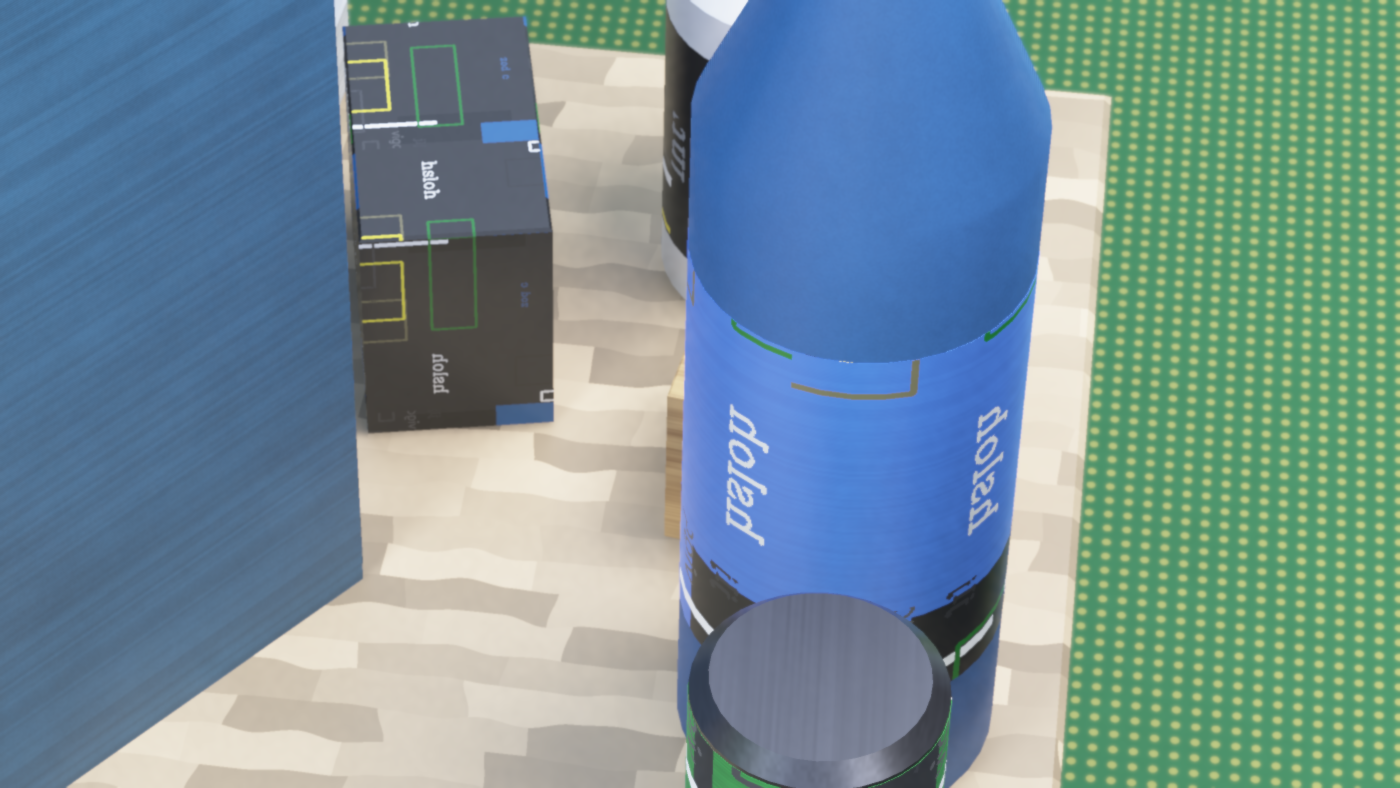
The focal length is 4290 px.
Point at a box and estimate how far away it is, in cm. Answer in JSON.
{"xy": [449, 224], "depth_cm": 105.1}
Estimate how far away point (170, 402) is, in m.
0.96
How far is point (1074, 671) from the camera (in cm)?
190.5
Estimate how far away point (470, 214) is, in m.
1.05
